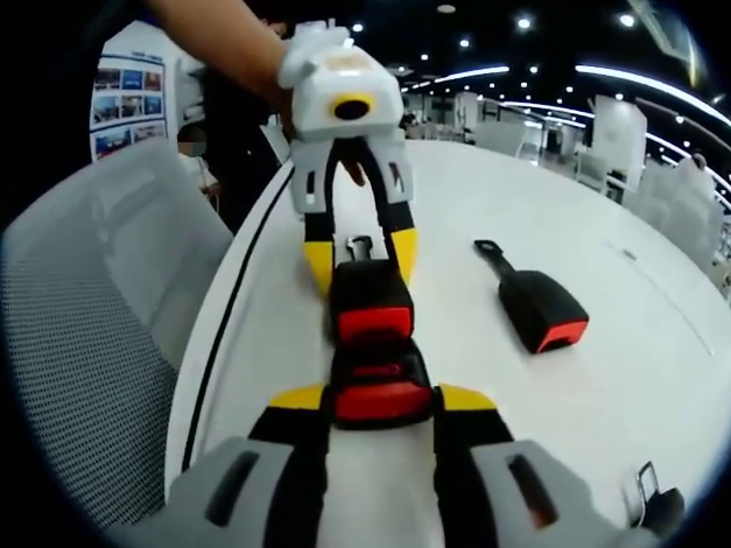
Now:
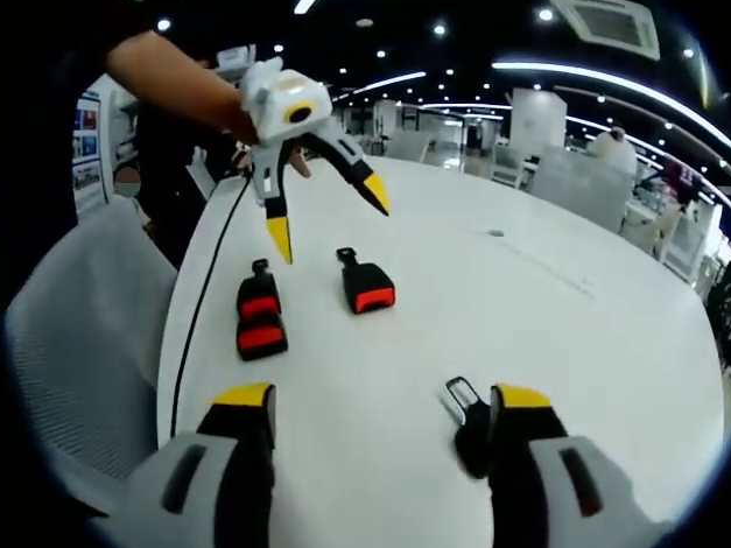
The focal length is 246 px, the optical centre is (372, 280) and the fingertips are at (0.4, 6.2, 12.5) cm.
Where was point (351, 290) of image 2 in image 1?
[534, 316]
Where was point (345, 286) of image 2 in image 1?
[504, 301]
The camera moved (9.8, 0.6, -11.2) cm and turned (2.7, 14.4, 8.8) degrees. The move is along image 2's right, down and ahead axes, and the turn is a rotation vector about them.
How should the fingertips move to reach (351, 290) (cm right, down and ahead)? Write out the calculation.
Match in image 1: (534, 316)
Lens distortion: too large to triangulate
Estimated depth ≈ 26.5 cm
Right of the camera = (x − centre x) × depth ÷ focal length = (351 − 372) × 26.5 ÷ 246 = -2.3 cm
Down from the camera = (y − centre y) × depth ÷ focal length = (290 − 280) × 26.5 ÷ 246 = 1.1 cm
From the fingertips = (right, down, depth) − fingertips = (-2.3, 1.1, 26.5) − (0.4, 6.2, 12.5) = (-2.7, -5.1, 14.0) cm
Would closing now pinch that exact spot? no
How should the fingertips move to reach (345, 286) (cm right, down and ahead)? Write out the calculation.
Match in image 1: (504, 301)
Lens distortion: too large to triangulate
Estimated depth ≈ 28.3 cm
Right of the camera = (x − centre x) × depth ÷ focal length = (345 − 372) × 28.3 ÷ 246 = -3.1 cm
Down from the camera = (y − centre y) × depth ÷ focal length = (286 − 280) × 28.3 ÷ 246 = 0.7 cm
From the fingertips = (right, down, depth) − fingertips = (-3.1, 0.7, 28.3) − (0.4, 6.2, 12.5) = (-3.5, -5.5, 15.8) cm
Would closing now pinch that exact spot? no
